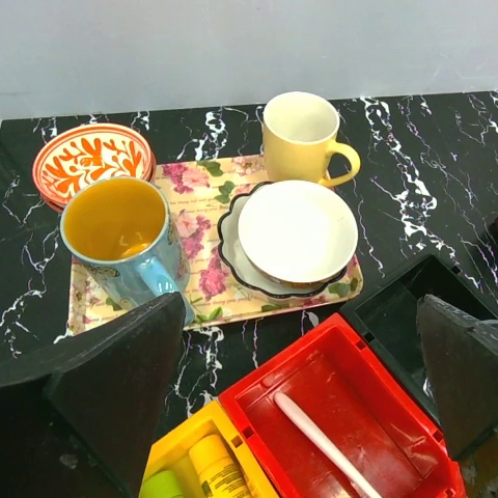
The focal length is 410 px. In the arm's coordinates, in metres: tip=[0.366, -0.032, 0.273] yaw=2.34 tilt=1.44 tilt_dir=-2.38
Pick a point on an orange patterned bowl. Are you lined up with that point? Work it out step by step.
Orange patterned bowl: pixel (86, 155)
Where the gripper would land if lowered straight down: (276, 427)
Error right in the image ≈ -0.227 m
Error up in the image ≈ 0.267 m
Image right, in the arm's axes = (cos(yaw), sin(yaw)) = (cos(2.34), sin(2.34)) = (-0.696, 0.718)
Image up, in the arm's axes = (-sin(yaw), cos(yaw)) = (-0.718, -0.696)
Move = error right × image right + error up × image up = -0.227 × (-0.696, 0.718) + 0.267 × (-0.718, -0.696) = (-0.034, -0.349) m
Target = tip + move = (0.366, -0.032) + (-0.034, -0.349) = (0.332, -0.381) m
Distance to move = √((-0.034)² + (-0.349)²) = 0.351 m
Lined up (within 0.02 m)? 0.351 ≥ 0.02, so no
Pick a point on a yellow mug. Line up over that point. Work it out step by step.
Yellow mug: pixel (300, 121)
Where the gripper would land if lowered straight down: (276, 427)
Error right in the image ≈ 0.010 m
Error up in the image ≈ 0.305 m
Image right, in the arm's axes = (cos(yaw), sin(yaw)) = (cos(2.34), sin(2.34)) = (-0.696, 0.718)
Image up, in the arm's axes = (-sin(yaw), cos(yaw)) = (-0.718, -0.696)
Move = error right × image right + error up × image up = 0.010 × (-0.696, 0.718) + 0.305 × (-0.718, -0.696) = (-0.226, -0.205) m
Target = tip + move = (0.366, -0.032) + (-0.226, -0.205) = (0.140, -0.237) m
Distance to move = √((-0.226)² + (-0.205)²) = 0.305 m
Lined up before the move (within 0.02 m)? 0.305 ≥ 0.02, so no
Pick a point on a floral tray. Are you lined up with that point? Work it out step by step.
Floral tray: pixel (199, 189)
Where the gripper would land if lowered straight down: (276, 427)
Error right in the image ≈ -0.105 m
Error up in the image ≈ 0.265 m
Image right, in the arm's axes = (cos(yaw), sin(yaw)) = (cos(2.34), sin(2.34)) = (-0.696, 0.718)
Image up, in the arm's axes = (-sin(yaw), cos(yaw)) = (-0.718, -0.696)
Move = error right × image right + error up × image up = -0.105 × (-0.696, 0.718) + 0.265 × (-0.718, -0.696) = (-0.117, -0.260) m
Target = tip + move = (0.366, -0.032) + (-0.117, -0.260) = (0.249, -0.292) m
Distance to move = √((-0.117)² + (-0.260)²) = 0.285 m
Lined up (within 0.02 m)? 0.285 ≥ 0.02, so no
